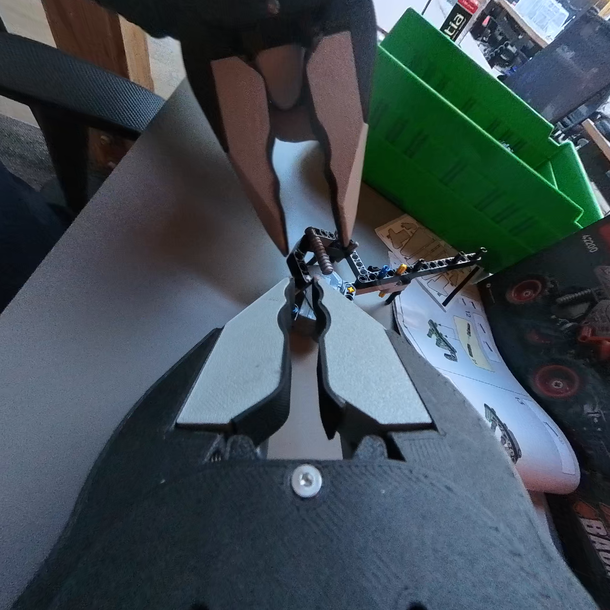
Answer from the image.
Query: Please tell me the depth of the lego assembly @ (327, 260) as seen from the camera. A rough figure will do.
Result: 157 mm
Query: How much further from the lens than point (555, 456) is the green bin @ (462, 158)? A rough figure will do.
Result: 59 mm
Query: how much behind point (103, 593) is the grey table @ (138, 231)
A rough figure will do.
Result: 136 mm
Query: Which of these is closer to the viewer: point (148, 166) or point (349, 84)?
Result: point (349, 84)
